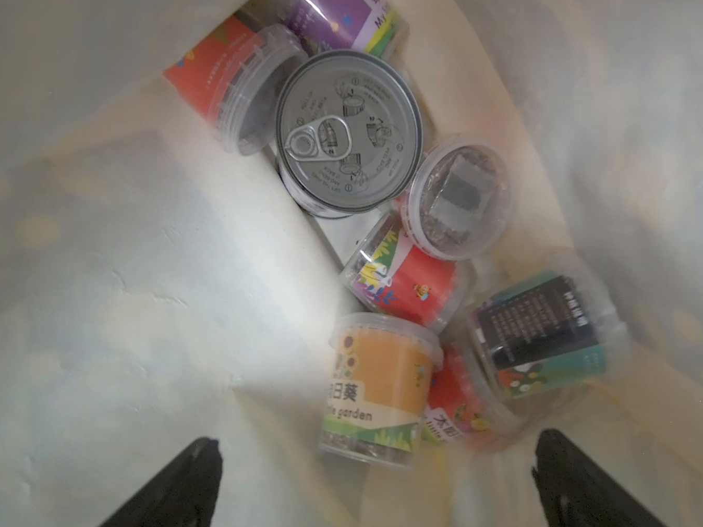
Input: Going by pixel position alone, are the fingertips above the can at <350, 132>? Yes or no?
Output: no
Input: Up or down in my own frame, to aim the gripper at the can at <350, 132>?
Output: up
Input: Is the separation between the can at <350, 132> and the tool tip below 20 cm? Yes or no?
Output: yes
